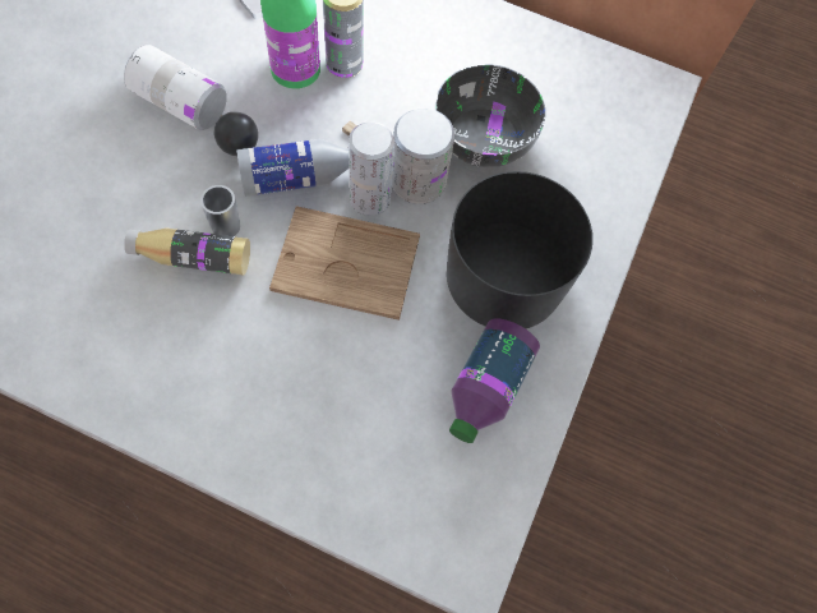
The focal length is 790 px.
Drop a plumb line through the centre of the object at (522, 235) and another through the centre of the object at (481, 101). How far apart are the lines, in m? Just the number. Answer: 0.21
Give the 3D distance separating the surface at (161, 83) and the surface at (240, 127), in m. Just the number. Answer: 0.12
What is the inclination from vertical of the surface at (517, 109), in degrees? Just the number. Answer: 35
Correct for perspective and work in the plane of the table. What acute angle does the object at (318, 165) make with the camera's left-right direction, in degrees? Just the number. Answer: 11
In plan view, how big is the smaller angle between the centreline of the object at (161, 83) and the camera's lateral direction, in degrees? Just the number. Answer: 31
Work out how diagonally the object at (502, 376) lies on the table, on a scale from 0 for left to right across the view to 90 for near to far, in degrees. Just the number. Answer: 62
